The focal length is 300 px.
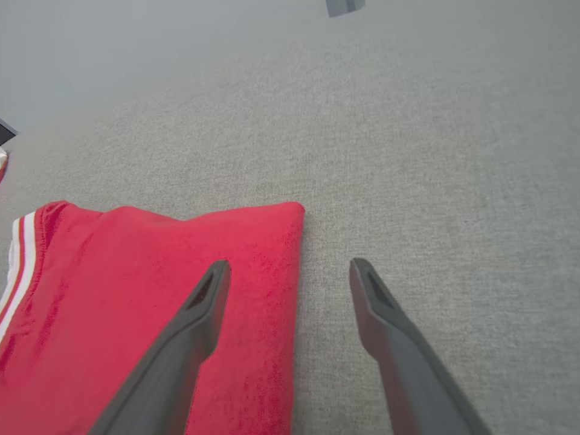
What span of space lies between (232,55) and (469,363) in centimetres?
34.1

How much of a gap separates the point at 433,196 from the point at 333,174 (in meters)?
0.055

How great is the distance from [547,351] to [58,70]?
962mm

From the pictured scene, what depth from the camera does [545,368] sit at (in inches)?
4.01

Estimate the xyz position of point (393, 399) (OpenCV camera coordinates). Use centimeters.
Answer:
(2.4, 4.2, 6.6)

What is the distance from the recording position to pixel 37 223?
0.662 ft

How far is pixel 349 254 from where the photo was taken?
0.145 m

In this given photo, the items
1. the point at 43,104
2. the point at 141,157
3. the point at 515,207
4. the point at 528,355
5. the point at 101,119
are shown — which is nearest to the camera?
the point at 528,355

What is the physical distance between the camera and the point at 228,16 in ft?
1.899

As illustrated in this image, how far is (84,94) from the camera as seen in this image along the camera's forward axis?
74.6cm

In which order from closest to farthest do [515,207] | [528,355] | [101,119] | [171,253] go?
1. [528,355]
2. [515,207]
3. [171,253]
4. [101,119]

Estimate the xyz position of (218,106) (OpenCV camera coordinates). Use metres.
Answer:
(-0.062, -0.095, 0.264)

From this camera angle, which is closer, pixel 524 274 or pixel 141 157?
pixel 524 274

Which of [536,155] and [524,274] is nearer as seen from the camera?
[524,274]

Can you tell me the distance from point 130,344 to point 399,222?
0.476 feet

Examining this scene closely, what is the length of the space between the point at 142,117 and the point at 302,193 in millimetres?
227

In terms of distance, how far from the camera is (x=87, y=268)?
0.178 meters

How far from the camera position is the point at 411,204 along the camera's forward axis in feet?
0.489

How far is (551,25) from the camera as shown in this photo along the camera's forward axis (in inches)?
7.58

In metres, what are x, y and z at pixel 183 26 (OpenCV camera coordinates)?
(-0.208, -0.371, 0.600)

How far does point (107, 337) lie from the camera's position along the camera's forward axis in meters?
0.147

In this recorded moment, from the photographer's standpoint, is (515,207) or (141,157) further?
(141,157)

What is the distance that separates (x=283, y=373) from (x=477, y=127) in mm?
160
